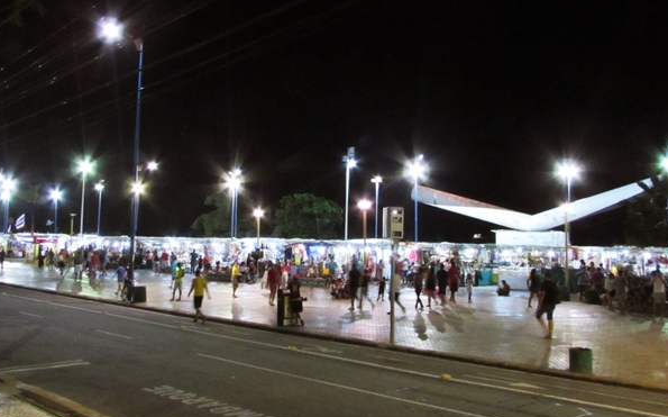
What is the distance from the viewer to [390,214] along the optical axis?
16.0 m

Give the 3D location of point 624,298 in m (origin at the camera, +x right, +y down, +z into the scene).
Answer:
(10.66, 3.28, 23.16)

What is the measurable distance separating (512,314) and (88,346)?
14681 millimetres

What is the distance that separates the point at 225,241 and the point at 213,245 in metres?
1.51

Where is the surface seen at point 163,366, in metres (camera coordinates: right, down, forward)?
(-3.19, 2.95, 11.42)

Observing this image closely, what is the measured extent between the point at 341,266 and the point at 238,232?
38159 millimetres

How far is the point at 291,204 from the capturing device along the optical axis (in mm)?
65214

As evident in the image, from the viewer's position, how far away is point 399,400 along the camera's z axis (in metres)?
9.39

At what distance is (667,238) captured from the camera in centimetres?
2379

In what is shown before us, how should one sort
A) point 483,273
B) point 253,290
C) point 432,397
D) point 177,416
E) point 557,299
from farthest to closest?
1. point 483,273
2. point 253,290
3. point 557,299
4. point 432,397
5. point 177,416

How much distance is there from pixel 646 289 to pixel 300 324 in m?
13.2

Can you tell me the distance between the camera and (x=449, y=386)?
35.0 ft

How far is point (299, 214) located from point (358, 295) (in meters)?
41.0

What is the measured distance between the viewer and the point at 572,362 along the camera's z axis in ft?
40.3

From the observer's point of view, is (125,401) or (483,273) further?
(483,273)

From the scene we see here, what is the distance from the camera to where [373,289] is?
112 feet

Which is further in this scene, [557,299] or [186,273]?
[186,273]

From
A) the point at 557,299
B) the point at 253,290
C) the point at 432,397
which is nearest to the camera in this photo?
the point at 432,397

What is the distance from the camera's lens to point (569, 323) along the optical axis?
1978cm

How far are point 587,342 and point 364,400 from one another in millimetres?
8957

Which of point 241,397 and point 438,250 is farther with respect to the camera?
point 438,250

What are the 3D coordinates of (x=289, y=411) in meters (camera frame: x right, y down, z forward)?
(-0.62, 2.77, 8.48)

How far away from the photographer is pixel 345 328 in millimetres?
17923
